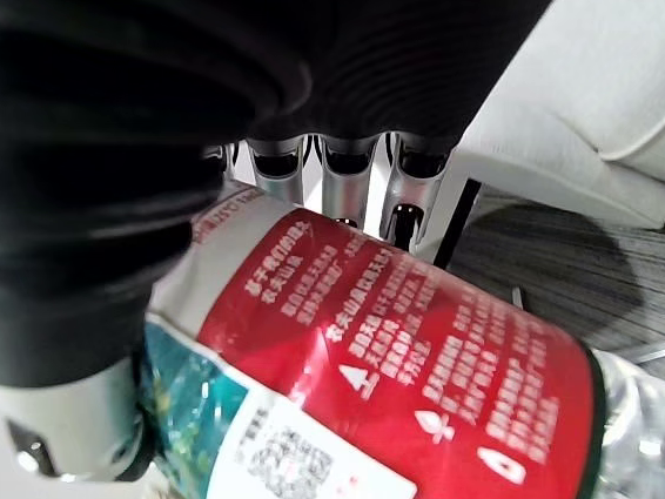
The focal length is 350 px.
More than 160 centimetres between the camera and pixel [582, 289]? True or false?
=> false
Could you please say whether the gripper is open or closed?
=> The gripper appears to be closed around the bottle.
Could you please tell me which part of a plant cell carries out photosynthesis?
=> Photosynthesis takes place in the chloroplasts.
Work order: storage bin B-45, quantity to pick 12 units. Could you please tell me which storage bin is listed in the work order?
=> The storage bin listed is B-45.
Does the bottle located at [400, 377] fall at a range of less than 3 centimetres from the camera? True or false?
=> false
How far from the camera would you say pixel [283, 186] is?
=> 14.3 centimetres
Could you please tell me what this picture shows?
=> It shows a close-up of a robotic hand with black and silver parts around a clear plastic bottle that has a red label with white writing.
Estimate how far from the lens pixel [575, 440] is.
=> 6.7 centimetres
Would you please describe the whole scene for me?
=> A black and silver robotic hand is seen up close, with a clear bottle lying across the view. The bottle's label is mostly red with white Chinese text, along with a teal section and a QR code on a white patch. Behind it are a white surface and a dark grey, streaked area.
